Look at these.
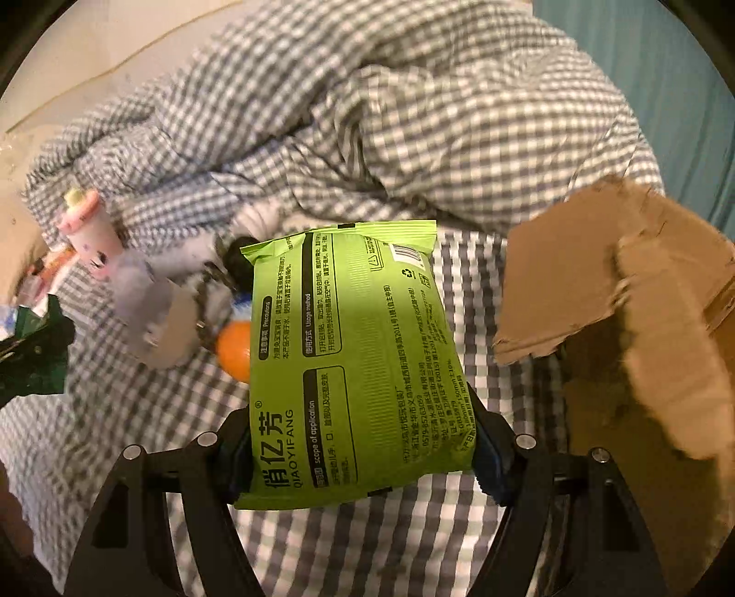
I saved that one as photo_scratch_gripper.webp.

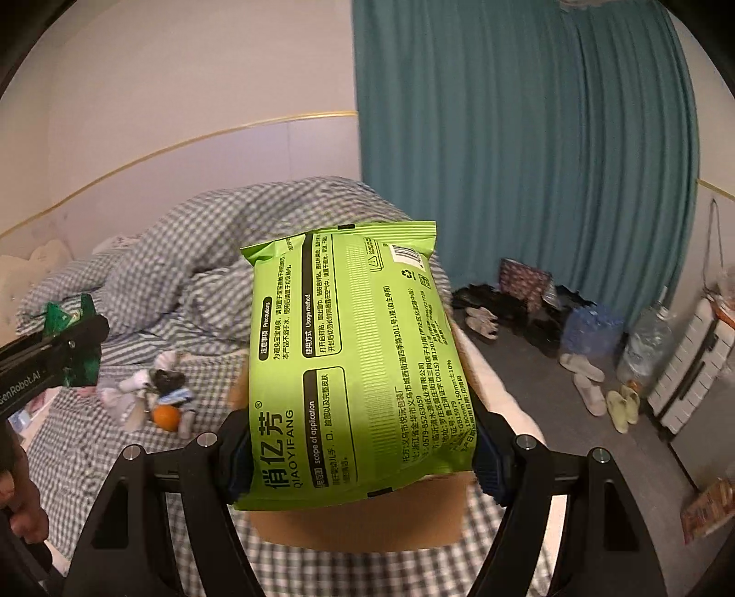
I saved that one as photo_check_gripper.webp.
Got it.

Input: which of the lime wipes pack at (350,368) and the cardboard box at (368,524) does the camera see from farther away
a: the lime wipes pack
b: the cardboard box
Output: b
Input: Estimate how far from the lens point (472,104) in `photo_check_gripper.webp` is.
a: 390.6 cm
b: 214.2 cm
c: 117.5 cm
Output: c
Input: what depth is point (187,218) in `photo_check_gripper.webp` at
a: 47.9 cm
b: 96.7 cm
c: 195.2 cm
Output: a
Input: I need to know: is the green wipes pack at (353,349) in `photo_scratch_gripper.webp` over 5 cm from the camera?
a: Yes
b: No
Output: a
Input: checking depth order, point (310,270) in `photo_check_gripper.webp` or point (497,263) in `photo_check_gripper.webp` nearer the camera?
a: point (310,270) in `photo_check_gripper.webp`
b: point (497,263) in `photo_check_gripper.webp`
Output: a
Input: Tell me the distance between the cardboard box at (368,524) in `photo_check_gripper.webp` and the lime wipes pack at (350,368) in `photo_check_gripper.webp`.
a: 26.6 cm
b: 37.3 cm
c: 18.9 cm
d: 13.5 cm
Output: c
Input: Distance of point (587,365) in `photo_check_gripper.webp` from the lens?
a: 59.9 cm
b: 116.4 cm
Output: b
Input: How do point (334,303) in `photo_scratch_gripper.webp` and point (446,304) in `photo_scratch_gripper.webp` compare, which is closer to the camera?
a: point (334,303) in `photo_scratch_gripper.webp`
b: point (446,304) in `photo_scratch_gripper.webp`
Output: a
